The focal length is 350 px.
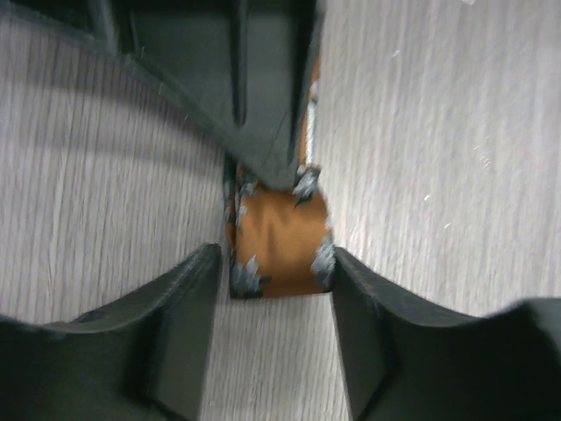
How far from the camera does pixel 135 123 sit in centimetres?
15.4

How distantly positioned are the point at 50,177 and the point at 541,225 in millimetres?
249

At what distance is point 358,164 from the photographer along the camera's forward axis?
0.564ft

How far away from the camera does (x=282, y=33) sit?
0.356 feet

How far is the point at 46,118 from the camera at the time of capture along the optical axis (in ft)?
0.49

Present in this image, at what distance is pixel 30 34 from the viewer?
0.15 metres

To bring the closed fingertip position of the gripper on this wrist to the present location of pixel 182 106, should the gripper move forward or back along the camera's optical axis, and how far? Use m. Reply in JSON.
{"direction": "back", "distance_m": 0.034}

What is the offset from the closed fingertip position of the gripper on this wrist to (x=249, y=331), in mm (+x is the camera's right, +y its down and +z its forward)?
(-12, 37, 12)

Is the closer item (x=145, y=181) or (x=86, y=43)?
(x=86, y=43)

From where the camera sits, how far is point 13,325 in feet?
0.13

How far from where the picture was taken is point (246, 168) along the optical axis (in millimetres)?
142

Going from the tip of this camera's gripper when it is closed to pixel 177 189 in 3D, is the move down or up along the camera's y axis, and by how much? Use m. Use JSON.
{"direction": "up", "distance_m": 0.029}

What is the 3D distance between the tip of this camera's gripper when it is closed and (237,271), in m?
0.02

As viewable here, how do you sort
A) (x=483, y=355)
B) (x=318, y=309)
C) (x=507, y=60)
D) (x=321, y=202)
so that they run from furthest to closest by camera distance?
1. (x=507, y=60)
2. (x=318, y=309)
3. (x=321, y=202)
4. (x=483, y=355)

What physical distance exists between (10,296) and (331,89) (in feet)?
0.56

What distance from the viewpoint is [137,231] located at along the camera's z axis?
15.4cm

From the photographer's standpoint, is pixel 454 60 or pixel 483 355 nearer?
pixel 483 355

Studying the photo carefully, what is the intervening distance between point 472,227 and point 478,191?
0.064 ft

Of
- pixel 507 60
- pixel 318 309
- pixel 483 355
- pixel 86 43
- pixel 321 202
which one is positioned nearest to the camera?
pixel 483 355

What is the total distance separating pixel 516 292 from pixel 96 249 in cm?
21.4

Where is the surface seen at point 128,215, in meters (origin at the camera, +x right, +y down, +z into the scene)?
(-0.068, 0.001, 0.153)

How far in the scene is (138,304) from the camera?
0.272 ft

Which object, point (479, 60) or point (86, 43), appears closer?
point (86, 43)

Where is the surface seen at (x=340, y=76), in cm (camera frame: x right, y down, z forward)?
(3.0, -6.8, 17.1)

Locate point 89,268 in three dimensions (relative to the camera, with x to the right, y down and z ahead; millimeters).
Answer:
(-84, 25, 150)

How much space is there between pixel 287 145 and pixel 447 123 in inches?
3.94

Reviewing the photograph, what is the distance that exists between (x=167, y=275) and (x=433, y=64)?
0.551 feet
